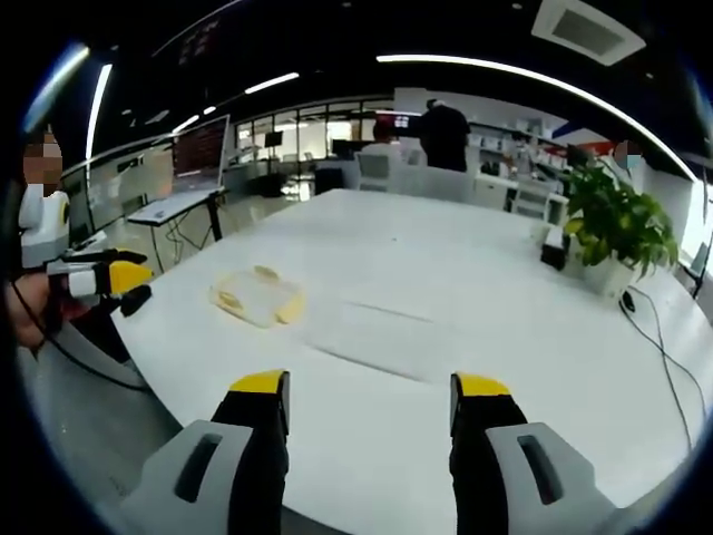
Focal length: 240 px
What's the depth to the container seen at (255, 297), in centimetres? 38.2 cm
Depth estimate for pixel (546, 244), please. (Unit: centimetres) 60.5 cm
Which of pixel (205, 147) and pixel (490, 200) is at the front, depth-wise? pixel (205, 147)
